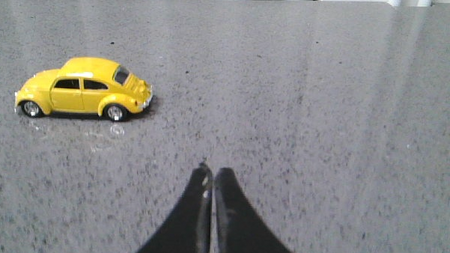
Q: What is the distance that the fingertips are from the yellow beetle?
A: 20.2 cm.
